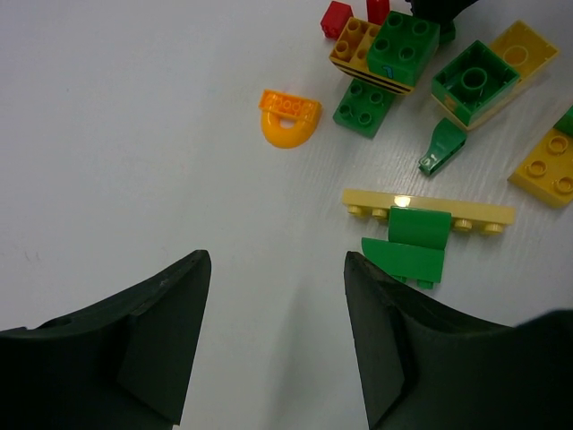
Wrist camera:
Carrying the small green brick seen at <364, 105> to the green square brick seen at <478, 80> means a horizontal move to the right in the frame.
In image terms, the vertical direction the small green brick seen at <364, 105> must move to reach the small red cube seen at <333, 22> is up.
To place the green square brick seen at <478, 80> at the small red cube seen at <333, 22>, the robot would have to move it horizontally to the left in the image.
